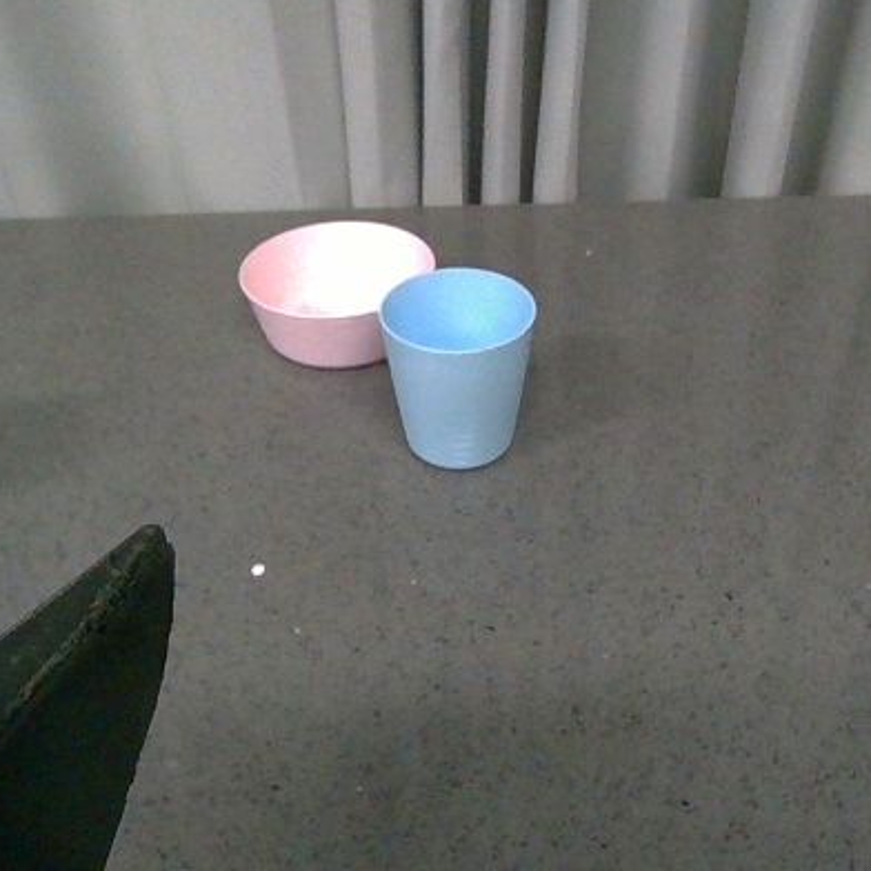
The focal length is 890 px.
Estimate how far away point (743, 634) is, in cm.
36.2
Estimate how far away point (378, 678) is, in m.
0.347
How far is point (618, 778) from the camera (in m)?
0.312
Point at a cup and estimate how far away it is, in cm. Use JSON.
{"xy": [458, 325], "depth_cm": 46.9}
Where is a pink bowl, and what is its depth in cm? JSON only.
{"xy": [316, 283], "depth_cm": 58.3}
